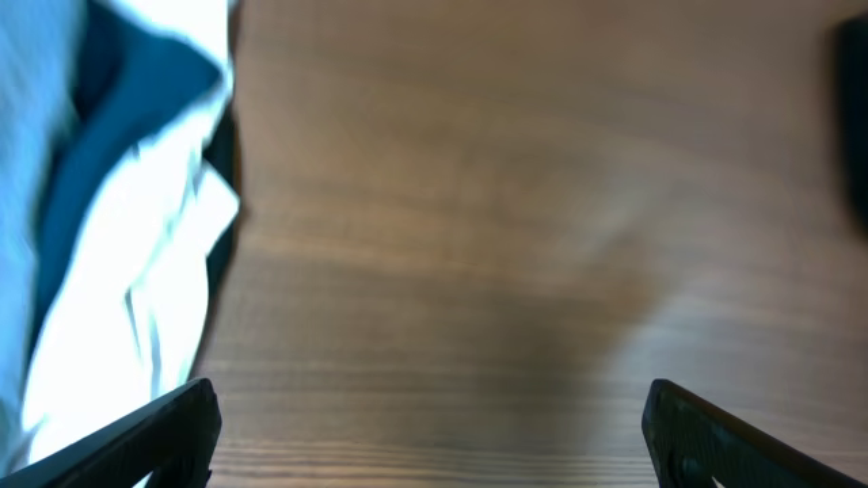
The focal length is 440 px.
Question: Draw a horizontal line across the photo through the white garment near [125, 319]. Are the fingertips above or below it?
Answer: In the photo, the fingertips are below the white garment near [125, 319].

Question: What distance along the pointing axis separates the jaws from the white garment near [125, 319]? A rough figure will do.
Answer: Roughly 0.13m ahead of the tips.

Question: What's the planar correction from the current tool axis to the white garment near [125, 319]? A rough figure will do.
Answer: The gripper should go 0.17m to the left and 0.07m down.

